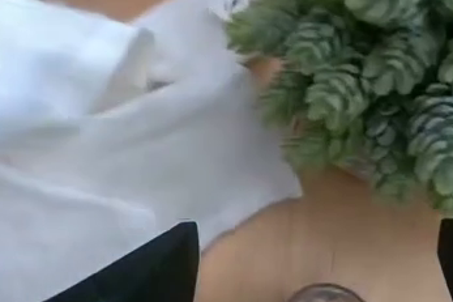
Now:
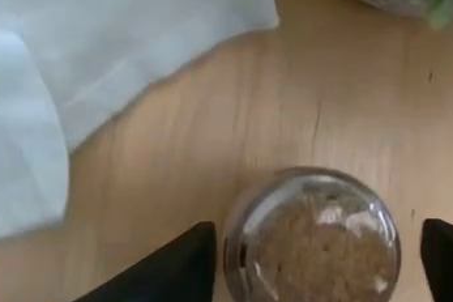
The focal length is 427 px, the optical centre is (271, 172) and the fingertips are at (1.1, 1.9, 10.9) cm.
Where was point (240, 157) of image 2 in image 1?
[282, 281]
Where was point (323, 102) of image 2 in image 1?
[336, 245]
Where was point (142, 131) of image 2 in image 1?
[215, 264]
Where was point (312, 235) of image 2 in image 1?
out of view
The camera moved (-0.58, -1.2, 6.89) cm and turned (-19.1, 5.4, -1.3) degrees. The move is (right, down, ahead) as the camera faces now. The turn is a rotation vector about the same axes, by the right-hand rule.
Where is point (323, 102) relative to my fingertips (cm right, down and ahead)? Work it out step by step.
In image 1: (336, 245)
Lens distortion: small
Without the rotation = (336, 245) rotated by (19.1, -5.4, 1.3) degrees = (295, 102)
Disparity in x = 295 - 323 = -28 px
Pixels from centre = 295 - 271 = 24 px
Depth = (focal length * move right - pixels from centre * move ahead) / disparity = (427 * (-0.58) - 24 * 6.89) / (-28) = (-247.66 - 165.36) / (-28) = -413.02 / (-28) = 14.8 cm
Right of the camera = (x - centre x) * depth / focal length = (323 - 271) * 14.8 / 427 = 1.8 cm
Down from the camera = (y - centre y) * depth / focal length = (102 - 172) * 14.8 / 427 = -2.4 cm
From the fingertips = (right, down, depth) - fingertips = (1.8, -2.4, 14.8) - (1.1, 1.9, 10.9) = (0.7, -4.3, 3.9) cm
Between the fingers? no
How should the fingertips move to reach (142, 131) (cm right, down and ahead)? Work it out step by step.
In image 1: (215, 264)
Lens distortion: small
Without the rotation = (215, 264) rotated by (19.1, -5.4, 1.3) degrees = (174, 118)
Disparity in x = 174 - 142 = 32 px
Pixels from centre = 174 - 271 = -97 px
Depth = (focal length * move right - pixels from centre * move ahead) / disparity = (427 * (-0.58) - (-97) * 6.89) / 32 = (-247.66 - (-668.33)) / 32 = 420.67 / 32 = 13.1 cm
Right of the camera = (x - centre x) * depth / focal length = (142 - 271) * 13.1 / 427 = -4.0 cm
Down from the camera = (y - centre y) * depth / focal length = (131 - 172) * 13.1 / 427 = -1.3 cm
From the fingertips = (right, down, depth) - fingertips = (-4.0, -1.3, 13.1) - (1.1, 1.9, 10.9) = (-5.1, -3.2, 2.2) cm
Between the fingers? no
